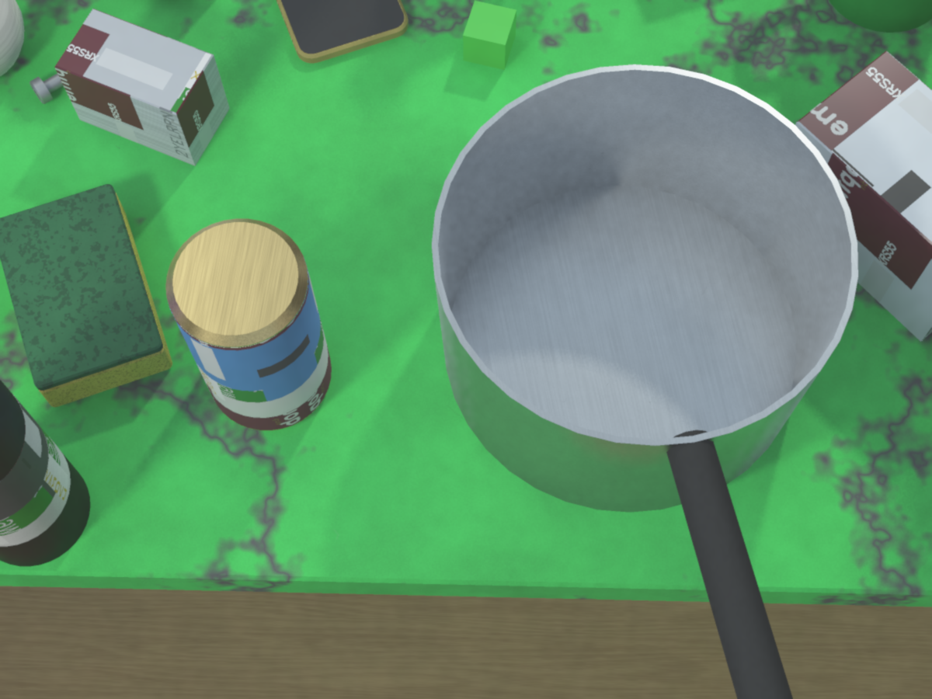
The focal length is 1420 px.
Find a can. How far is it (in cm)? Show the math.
Location: (251, 322)
Opposite edges: (191, 354), (314, 294)
Apparent size = √((314 - 191)² + (354 - 294)²) = 137 px
Real size ≈ 6.5 cm
Distance from the camera = focal length × real size / apparent size = 1420 × 6.5 / 137 = 67.4 cm
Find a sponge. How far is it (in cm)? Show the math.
Location: (81, 296)
Opposite edges: (49, 201), (108, 389)
Apparent size = √((108 - 49)² + (389 - 201)²) = 197 px
Real size ≈ 10.9 cm
Distance from the camera = focal length × real size / apparent size = 1420 × 10.9 / 197 = 78.6 cm
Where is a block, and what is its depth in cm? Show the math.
Location: (489, 35)
Opposite edges: (465, 29), (513, 40)
Apparent size = √((513 - 465)² + (40 - 29)²) = 49 px
Real size ≈ 2.9 cm
Distance from the camera = focal length × real size / apparent size = 1420 × 2.9 / 49 = 84.0 cm
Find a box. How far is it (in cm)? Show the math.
Location: (144, 86)
Opposite edges: (63, 53), (223, 118)
Apparent size = √((223 - 63)² + (118 - 53)²) = 173 px
Real size ≈ 9.5 cm
Distance from the camera = focal length × real size / apparent size = 1420 × 9.5 / 173 = 78.0 cm
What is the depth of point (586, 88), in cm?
71.5
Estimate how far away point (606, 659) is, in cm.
137.8
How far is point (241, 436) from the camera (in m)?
0.755
